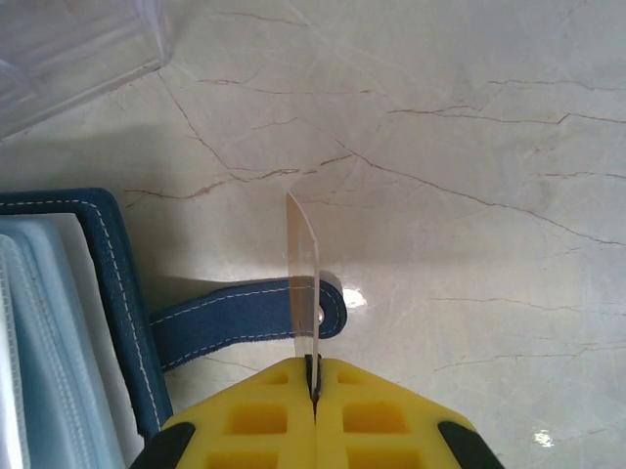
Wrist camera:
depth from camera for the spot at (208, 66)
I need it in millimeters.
around 104 millimeters
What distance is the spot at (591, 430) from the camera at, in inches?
around 5.8 inches
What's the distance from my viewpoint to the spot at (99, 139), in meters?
around 0.109 meters
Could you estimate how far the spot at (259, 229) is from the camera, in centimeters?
around 11.9 centimeters
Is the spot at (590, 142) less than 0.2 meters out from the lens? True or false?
true
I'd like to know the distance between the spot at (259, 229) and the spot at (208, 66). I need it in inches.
around 1.9 inches
